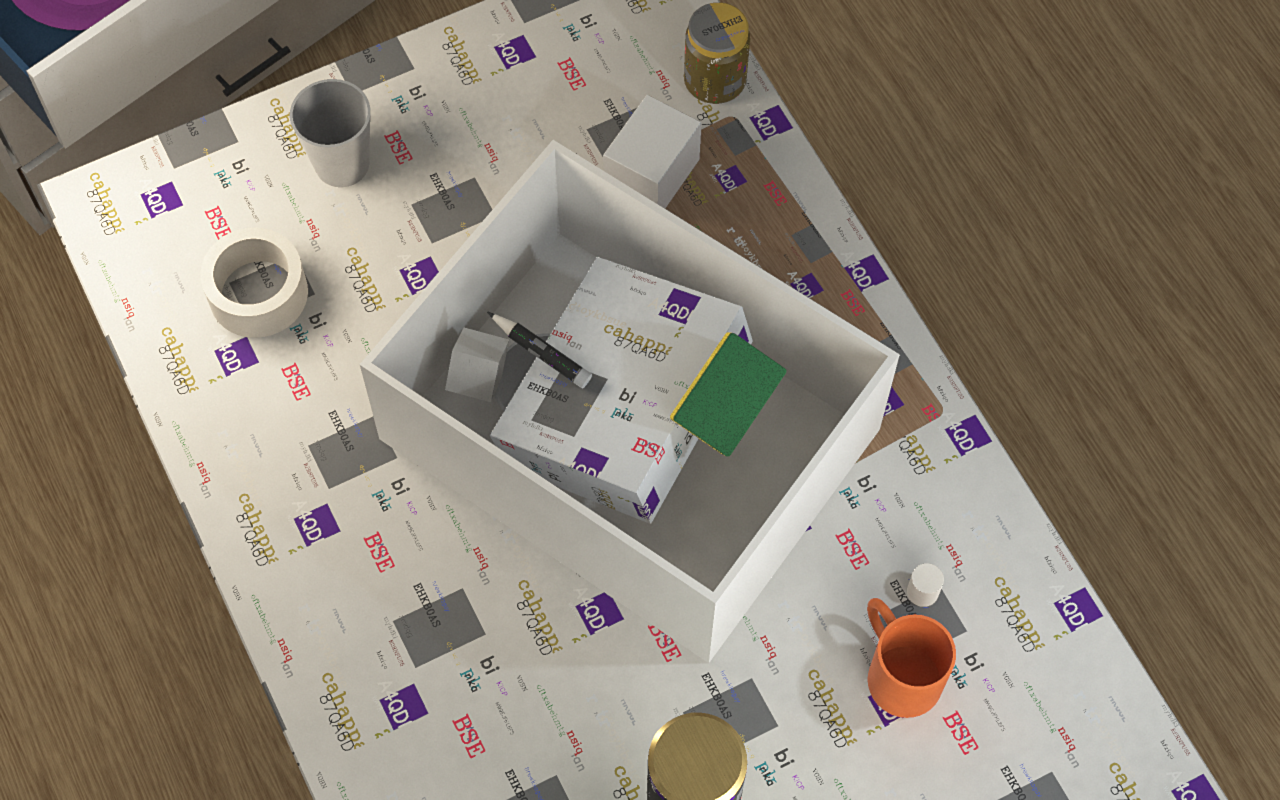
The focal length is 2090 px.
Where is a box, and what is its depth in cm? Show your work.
Pixel: (655, 150)
Edge pixels: (623, 127), (690, 171)
Size in the image = sqrt((690 - 623)^2 + (171 - 127)^2) = 80 px
True size: about 8.8 cm
Depth = focal length * true size / size in the image = 2090 * 8.8 / 80 = 229.9 cm
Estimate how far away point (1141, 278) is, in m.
2.933
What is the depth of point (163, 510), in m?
2.777
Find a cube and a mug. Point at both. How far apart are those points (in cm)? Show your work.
Cube: pixel (476, 364), depth: about 201.2 cm
Mug: pixel (908, 661), depth: about 198.1 cm
Offset across the image: about 50.0 cm
Depth offset = 201.2 - 198.1 = 3.1 cm
Total distance = sqrt(offset across the image^2 + depth offset^2) = sqrt(50.0^2 + 3.1^2) = 50.1 cm
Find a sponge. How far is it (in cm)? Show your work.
Pixel: (728, 394)
Edge pixels: (698, 437), (757, 350)
Size in the image = sqrt((757 - 698)^2 + (437 - 350)^2) = 105 px
True size: about 9.7 cm
Depth = focal length * true size / size in the image = 2090 * 9.7 / 105 = 193.1 cm
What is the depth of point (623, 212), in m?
2.042
